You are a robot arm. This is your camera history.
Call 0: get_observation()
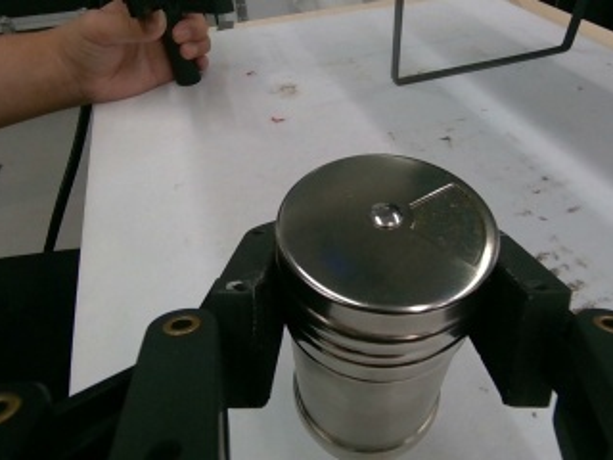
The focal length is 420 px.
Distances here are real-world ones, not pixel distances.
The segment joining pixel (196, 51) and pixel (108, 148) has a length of 12.3 cm.
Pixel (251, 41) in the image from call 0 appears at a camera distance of 47.9 cm.
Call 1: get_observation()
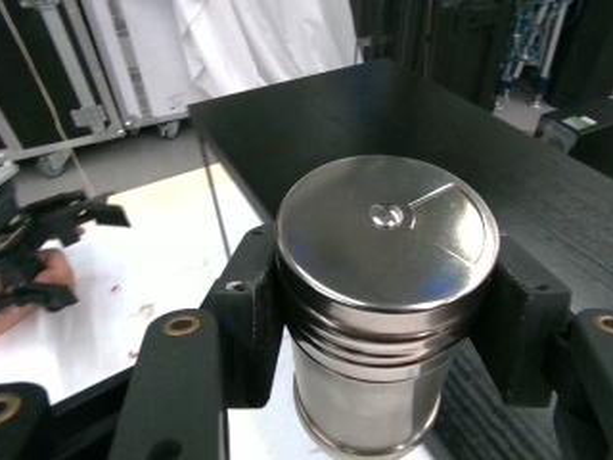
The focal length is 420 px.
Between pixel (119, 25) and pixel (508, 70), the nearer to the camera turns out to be pixel (119, 25).
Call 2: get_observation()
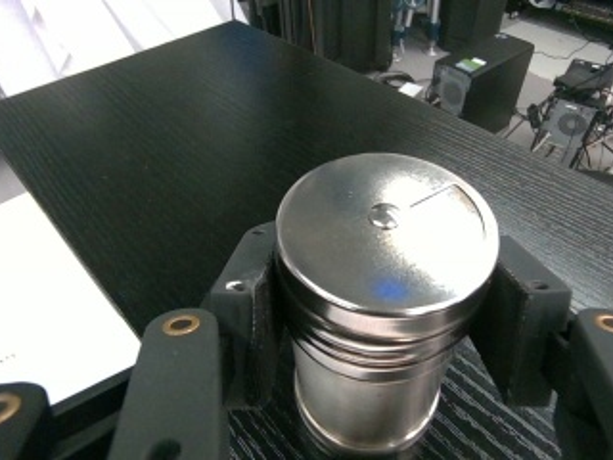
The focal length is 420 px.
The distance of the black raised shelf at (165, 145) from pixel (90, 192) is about 4.7 cm.
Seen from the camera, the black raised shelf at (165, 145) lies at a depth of 23.4 cm.
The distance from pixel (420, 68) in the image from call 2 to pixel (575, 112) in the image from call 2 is 104.5 cm.
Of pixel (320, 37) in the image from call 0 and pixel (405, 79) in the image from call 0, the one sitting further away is pixel (320, 37) in the image from call 0.
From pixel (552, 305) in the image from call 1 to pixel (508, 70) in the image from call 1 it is 240.4 cm.
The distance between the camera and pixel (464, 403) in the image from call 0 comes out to 17.2 cm.
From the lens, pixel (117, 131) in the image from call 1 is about 185.3 cm away.
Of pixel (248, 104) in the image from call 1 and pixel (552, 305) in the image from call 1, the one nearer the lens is pixel (552, 305) in the image from call 1.
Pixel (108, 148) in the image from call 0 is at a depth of 33.8 cm.
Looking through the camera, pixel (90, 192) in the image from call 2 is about 20.9 cm away.
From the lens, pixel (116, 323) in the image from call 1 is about 45.3 cm away.
